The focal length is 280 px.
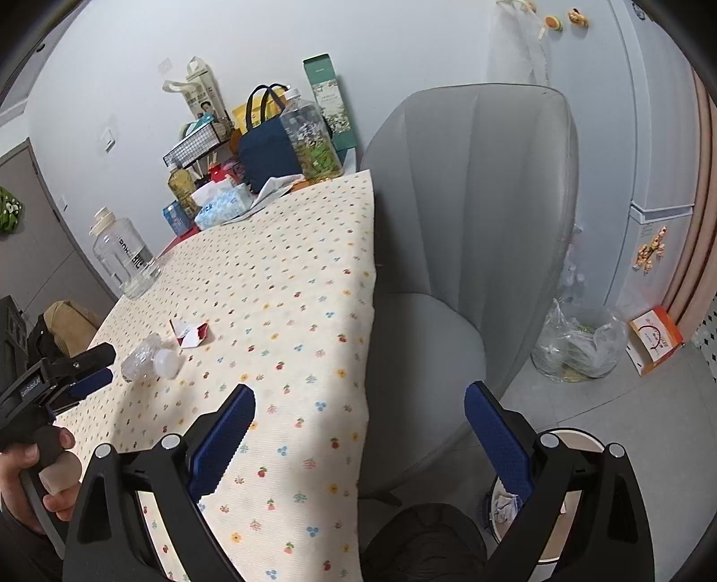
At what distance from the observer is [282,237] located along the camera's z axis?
0.40 meters

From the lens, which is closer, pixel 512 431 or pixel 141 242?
pixel 512 431

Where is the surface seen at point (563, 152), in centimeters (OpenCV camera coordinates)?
(23.0, -17.3, 20.7)

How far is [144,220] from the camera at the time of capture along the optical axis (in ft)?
3.38

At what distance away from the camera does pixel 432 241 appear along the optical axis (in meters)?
0.55

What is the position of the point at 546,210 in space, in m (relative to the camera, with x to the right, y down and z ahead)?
(0.208, -0.107, 0.240)

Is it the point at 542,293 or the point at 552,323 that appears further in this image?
the point at 552,323

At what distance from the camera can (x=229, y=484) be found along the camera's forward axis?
0.485ft

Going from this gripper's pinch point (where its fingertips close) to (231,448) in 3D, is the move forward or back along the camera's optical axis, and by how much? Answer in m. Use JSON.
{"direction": "back", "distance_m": 0.046}

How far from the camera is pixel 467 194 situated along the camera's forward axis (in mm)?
430

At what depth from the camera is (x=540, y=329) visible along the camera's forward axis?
310mm

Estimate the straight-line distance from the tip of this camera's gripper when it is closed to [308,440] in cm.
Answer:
7.0

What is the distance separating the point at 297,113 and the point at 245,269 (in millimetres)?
357

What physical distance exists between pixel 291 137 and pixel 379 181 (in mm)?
214

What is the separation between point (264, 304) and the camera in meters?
0.29

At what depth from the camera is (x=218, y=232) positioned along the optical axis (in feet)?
1.79

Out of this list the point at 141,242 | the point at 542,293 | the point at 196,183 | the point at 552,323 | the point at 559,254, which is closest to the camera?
the point at 559,254

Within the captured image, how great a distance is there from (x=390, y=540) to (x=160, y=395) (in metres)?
0.33

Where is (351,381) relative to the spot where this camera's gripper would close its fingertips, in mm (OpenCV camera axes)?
(-7, 21, 80)

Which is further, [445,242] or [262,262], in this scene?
[445,242]

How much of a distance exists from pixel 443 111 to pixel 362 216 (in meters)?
0.28

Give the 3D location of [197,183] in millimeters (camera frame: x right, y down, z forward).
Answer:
(-561, -431, 770)

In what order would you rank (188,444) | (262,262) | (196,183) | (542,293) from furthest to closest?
(196,183)
(262,262)
(542,293)
(188,444)

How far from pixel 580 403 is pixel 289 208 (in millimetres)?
1040

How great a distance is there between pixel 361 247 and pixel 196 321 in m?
0.23

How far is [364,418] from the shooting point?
0.21m

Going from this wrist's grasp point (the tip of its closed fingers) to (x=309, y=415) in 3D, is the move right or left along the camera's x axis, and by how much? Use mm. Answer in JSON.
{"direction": "left", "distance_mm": 34}
